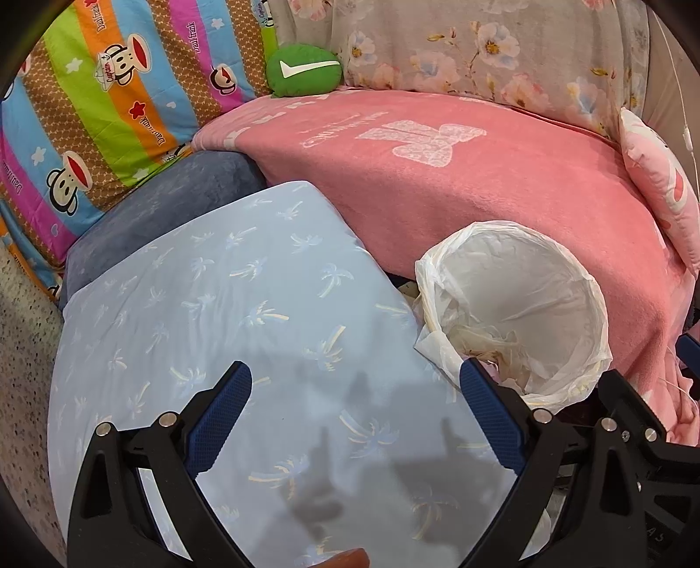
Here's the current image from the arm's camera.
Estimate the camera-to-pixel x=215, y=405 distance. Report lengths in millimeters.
78
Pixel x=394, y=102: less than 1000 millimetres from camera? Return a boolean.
true
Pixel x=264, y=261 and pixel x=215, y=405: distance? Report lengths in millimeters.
293
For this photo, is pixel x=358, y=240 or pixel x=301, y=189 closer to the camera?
pixel x=358, y=240
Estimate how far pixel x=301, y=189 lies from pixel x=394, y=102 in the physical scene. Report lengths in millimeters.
520
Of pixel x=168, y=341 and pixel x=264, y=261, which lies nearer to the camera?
pixel x=168, y=341
